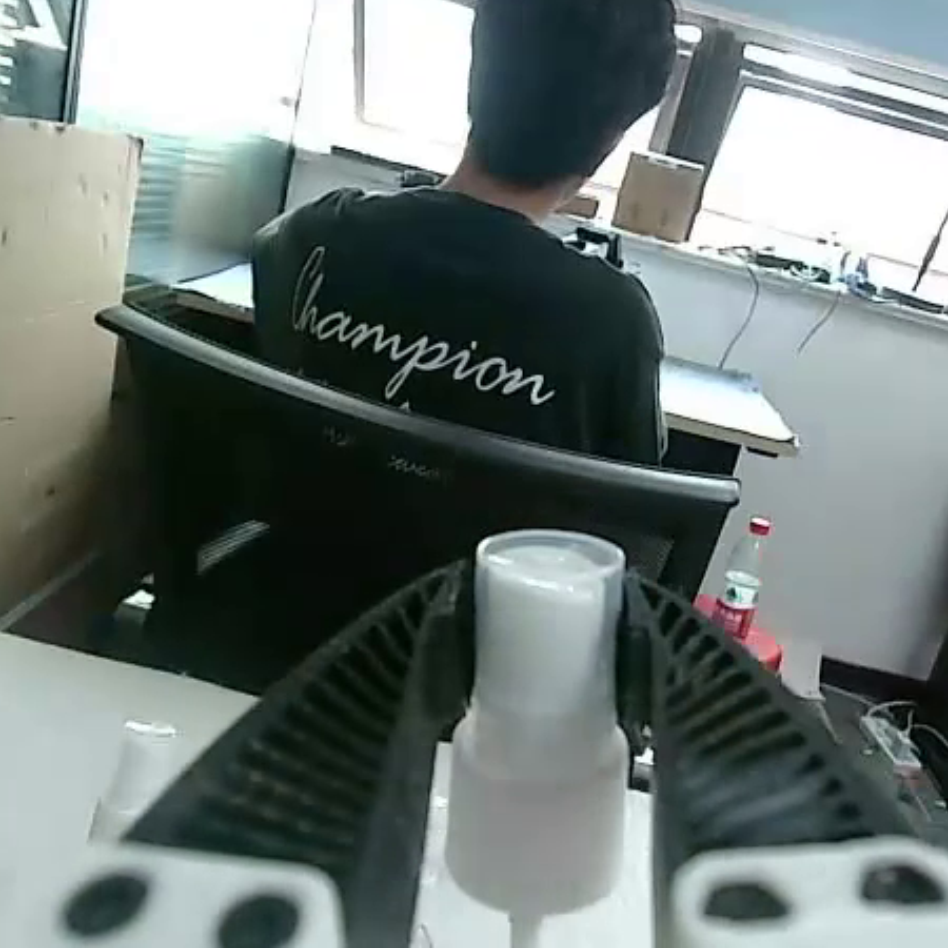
If this photo were printed and then turned round through a half circle, which side would the bottle seen at column 736, row 605 be on, right or left?
Left.
Gust hitting the brown board seen at column 20, row 201 on its outward-facing side: would it move left or right in the photo?
Right.
To spot the brown board seen at column 20, row 201 near the end of an edge-to-edge sweep of the photo, should the sweep begin at the left or right edge?
Right.
